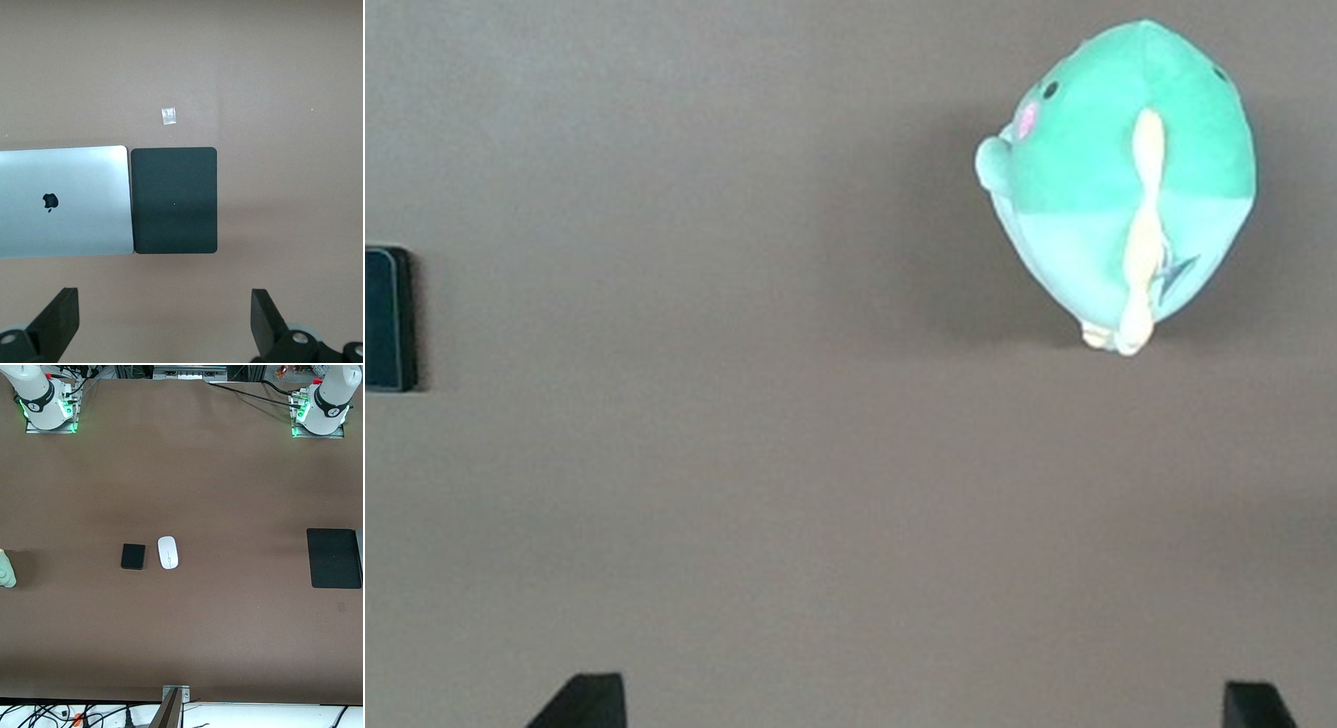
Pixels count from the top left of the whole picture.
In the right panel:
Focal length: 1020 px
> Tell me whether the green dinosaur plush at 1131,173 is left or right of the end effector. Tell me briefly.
I'm going with right.
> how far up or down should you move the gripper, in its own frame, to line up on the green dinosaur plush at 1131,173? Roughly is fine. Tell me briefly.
Jog 96 mm up.
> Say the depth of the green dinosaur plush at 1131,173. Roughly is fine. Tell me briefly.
Looks like 398 mm.
